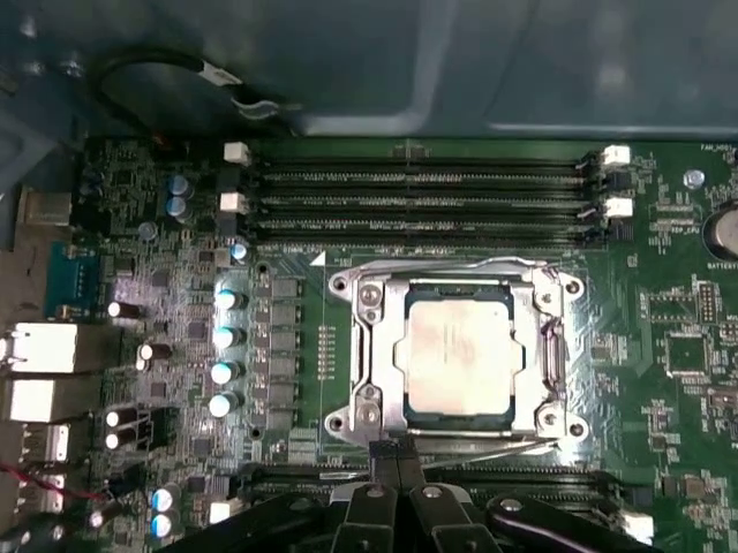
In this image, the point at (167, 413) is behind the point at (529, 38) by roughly 5 cm.
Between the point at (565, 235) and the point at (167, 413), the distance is 18 cm.
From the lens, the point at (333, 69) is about 15 cm away.
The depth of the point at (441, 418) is 18 cm.
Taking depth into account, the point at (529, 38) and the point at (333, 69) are 6 cm apart.
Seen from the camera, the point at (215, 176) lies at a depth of 19 cm.
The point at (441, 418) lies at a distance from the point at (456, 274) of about 6 cm.
